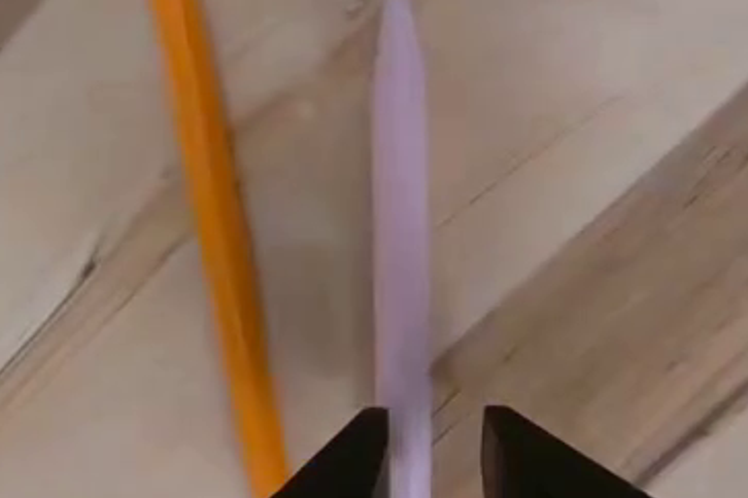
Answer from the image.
lateral delta fingertips to the smooth pale pink pencil at pixel (400, 79)
Report lengths in cm. 0.7 cm left
Is the pointing axis of your fingers within 3 cm of the orange pencil at pixel (235, 250)? Yes or no? No
What's the camera's distance to the orange pencil at pixel (235, 250) in cm? 11.3 cm
